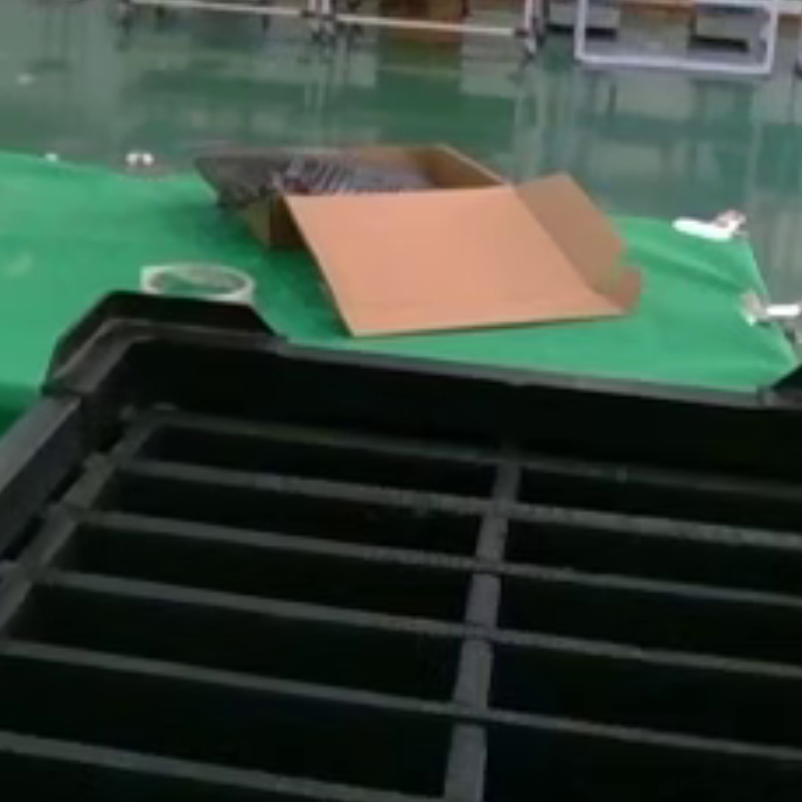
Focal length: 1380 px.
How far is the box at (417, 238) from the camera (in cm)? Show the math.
True size ≈ 27.2 cm
Opposite edges: (305, 247), (612, 223)
Apparent size = √((612 − 305)² + (247 − 223)²) = 308 px
Depth = focal length × true size ÷ apparent size = 1380 × 27.2 ÷ 308 = 121.9 cm
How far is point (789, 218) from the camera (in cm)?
444.8
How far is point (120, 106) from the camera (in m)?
4.980
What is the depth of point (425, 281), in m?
1.127
